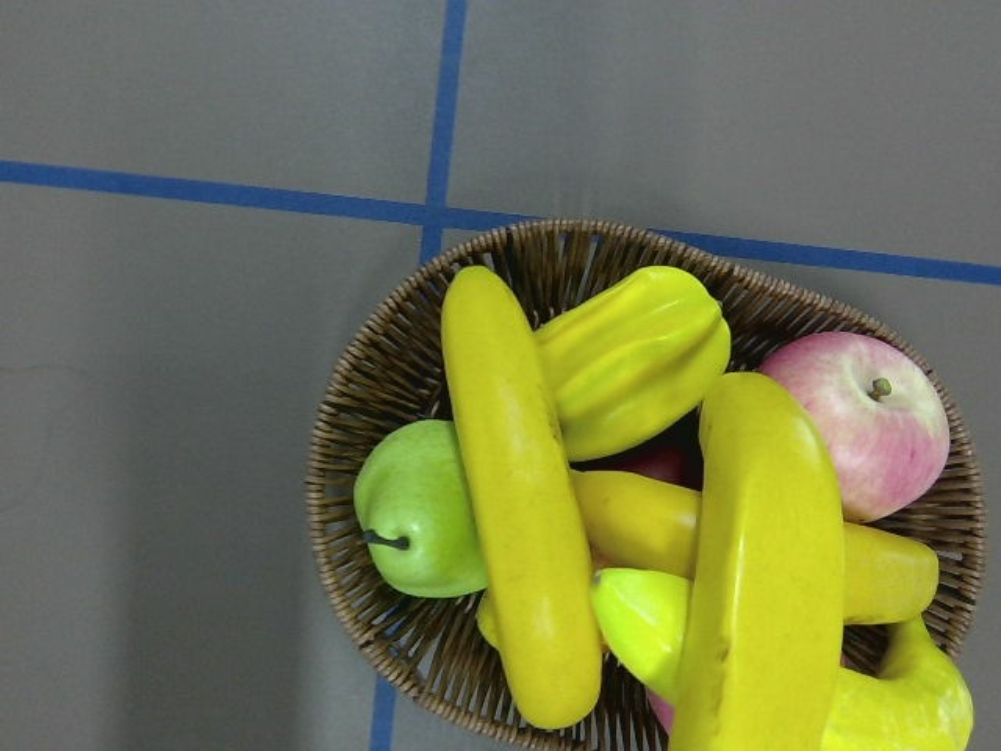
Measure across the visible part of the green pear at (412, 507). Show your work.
True size: about 6.9 cm
Edges: (395, 430), (433, 598)
Size in the image = sqrt((433 - 395)^2 + (598 - 430)^2) = 172 px
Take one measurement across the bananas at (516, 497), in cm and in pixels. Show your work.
True size: about 3.6 cm
Edges: (473, 504), (573, 489)
Size in the image = sqrt((573 - 473)^2 + (504 - 489)^2) = 101 px
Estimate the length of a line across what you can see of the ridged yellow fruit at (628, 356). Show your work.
True size: about 6.2 cm
Edges: (594, 297), (669, 425)
Size in the image = sqrt((669 - 594)^2 + (425 - 297)^2) = 148 px
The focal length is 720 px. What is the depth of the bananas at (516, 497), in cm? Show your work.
Distance from the camera = focal length * true size / size in the image = 720 * 3.6 / 101 = 25.7 cm
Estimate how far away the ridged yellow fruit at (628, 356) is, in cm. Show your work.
Distance from the camera = focal length * true size / size in the image = 720 * 6.2 / 148 = 30.2 cm
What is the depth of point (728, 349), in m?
0.302
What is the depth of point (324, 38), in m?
0.351
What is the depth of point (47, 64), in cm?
33.9
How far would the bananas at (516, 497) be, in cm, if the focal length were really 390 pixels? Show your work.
Distance from the camera = focal length * true size / size in the image = 390 * 3.6 / 101 = 13.9 cm
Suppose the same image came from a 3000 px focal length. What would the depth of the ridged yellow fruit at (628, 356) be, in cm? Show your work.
Distance from the camera = focal length * true size / size in the image = 3000 * 6.2 / 148 = 125.7 cm
